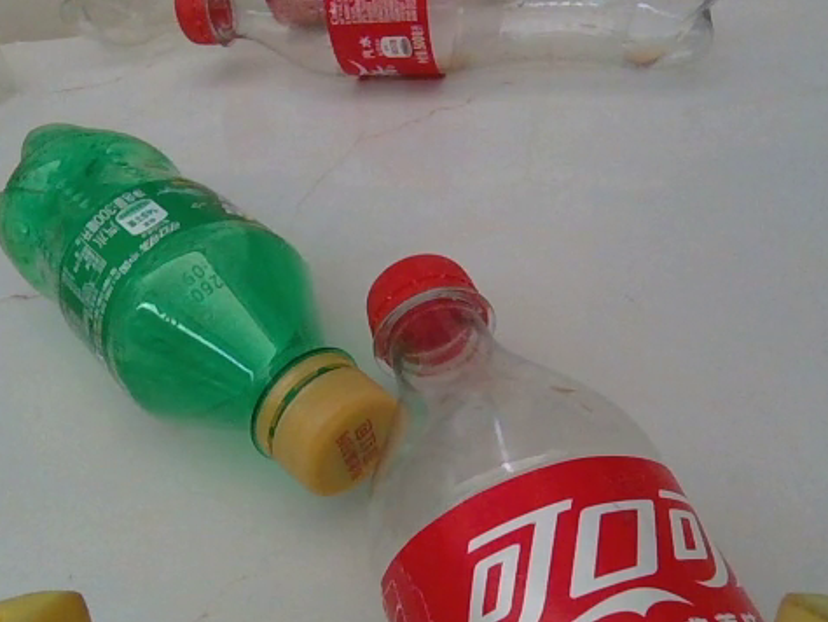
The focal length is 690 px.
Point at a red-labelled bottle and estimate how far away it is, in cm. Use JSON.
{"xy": [565, 612], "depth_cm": 10.5}
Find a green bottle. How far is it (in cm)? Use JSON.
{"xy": [163, 297], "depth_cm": 16.8}
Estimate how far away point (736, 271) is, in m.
0.222
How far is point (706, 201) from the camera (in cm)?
24.5
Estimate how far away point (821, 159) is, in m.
0.251
